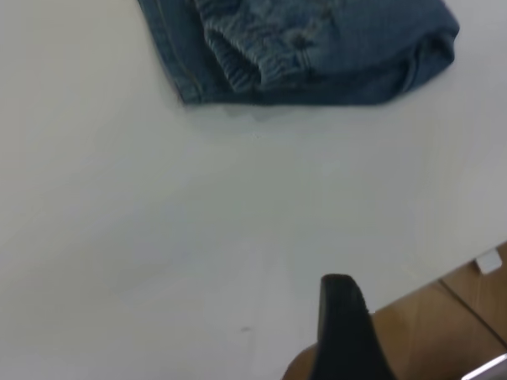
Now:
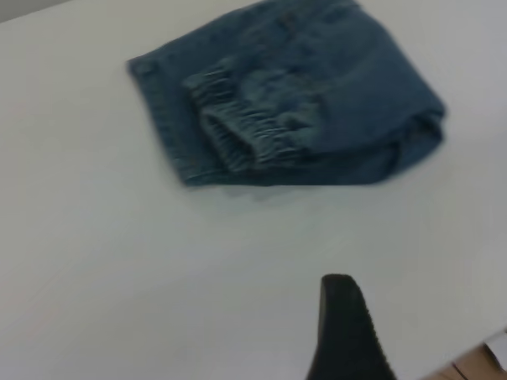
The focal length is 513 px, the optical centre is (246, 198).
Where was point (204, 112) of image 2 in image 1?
[207, 26]
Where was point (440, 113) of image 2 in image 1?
[453, 32]
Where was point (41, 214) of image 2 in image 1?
[41, 130]
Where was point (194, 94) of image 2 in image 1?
[197, 4]
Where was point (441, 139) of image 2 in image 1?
[453, 59]
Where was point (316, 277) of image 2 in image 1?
[317, 200]
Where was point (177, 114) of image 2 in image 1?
[177, 26]
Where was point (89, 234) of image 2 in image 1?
[91, 152]
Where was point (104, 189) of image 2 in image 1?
[104, 105]
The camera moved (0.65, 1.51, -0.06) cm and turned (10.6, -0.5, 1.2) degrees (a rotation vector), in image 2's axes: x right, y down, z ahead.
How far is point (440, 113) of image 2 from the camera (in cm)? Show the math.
Match in image 1: (453, 32)
Lens distortion: small
With the camera's turn undone = (453, 32) rotated by (-10.6, 0.5, -1.2) degrees = (447, 128)
Disparity in y = 128 - 113 = 15 px
Pixels from centre = 128 - 198 = -70 px
Depth = (focal length · move down - pixels from centre · move ahead) / disparity = (513 · 1.51 - (-70) · (-0.06)) / 15 = (774.63 - 4.2) / 15 = 770.43 / 15 = 51.4 cm
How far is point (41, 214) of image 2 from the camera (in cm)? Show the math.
Match in image 1: (41, 130)
Lens distortion: small
With the camera's turn undone = (41, 130) rotated by (-10.6, 0.5, -1.2) degrees = (47, 230)
Disparity in y = 230 - 214 = 16 px
Pixels from centre = 230 - 198 = 32 px
Depth = (focal length · move down - pixels from centre · move ahead) / disparity = (513 · 1.51 - 32 · (-0.06)) / 16 = (774.63 - (-1.92)) / 16 = 776.55 / 16 = 48.5 cm
